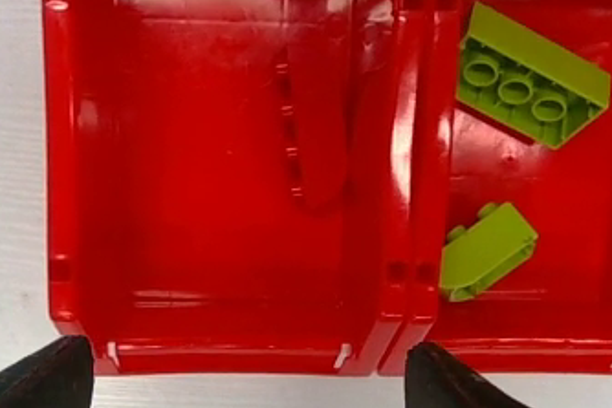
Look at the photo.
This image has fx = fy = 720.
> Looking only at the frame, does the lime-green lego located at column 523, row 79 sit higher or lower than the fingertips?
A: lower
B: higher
B
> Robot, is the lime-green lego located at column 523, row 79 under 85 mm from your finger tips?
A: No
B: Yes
A
